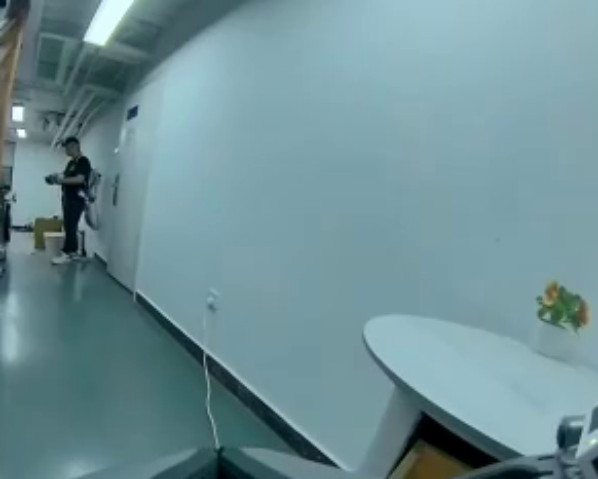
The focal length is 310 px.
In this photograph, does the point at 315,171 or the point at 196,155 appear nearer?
the point at 315,171

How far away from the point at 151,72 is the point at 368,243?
2.779m

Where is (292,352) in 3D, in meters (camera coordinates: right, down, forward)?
(-0.013, 0.457, 1.218)

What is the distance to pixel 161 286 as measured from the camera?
2.112 metres

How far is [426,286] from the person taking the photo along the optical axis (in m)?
0.914

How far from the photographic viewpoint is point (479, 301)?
810 millimetres

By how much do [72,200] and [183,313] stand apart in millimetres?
2326

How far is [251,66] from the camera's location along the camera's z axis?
5.276ft

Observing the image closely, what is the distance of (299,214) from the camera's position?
128.7 cm

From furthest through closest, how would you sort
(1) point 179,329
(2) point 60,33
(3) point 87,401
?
(2) point 60,33
(1) point 179,329
(3) point 87,401

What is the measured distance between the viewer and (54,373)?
1105mm

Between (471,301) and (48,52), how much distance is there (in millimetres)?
4161

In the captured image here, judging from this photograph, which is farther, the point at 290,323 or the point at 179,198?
the point at 179,198

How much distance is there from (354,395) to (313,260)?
52.2cm

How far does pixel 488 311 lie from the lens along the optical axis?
791 millimetres

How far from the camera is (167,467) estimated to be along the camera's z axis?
7.1 cm

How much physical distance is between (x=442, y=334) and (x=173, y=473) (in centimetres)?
60.9

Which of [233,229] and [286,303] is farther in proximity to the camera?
[233,229]

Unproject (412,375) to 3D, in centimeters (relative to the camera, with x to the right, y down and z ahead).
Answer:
(13.6, 14.9, 33.7)

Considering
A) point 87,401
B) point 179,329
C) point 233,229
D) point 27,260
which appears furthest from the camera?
point 27,260

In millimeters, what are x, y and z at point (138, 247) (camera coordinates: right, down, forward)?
(-1383, 34, 2473)

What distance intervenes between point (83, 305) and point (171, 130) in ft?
5.117

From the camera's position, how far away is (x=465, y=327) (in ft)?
2.275
